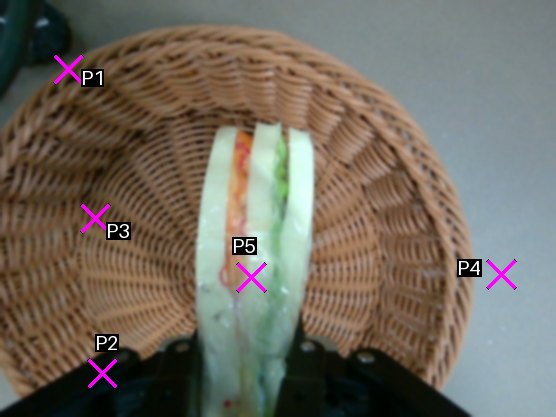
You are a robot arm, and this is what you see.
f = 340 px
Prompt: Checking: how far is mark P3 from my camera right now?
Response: around 9.1 inches

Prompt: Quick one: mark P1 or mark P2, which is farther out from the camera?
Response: mark P1

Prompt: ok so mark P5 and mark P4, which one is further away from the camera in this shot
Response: mark P4

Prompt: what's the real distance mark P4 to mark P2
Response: around 10.0 inches

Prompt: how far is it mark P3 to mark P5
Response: around 6.2 inches

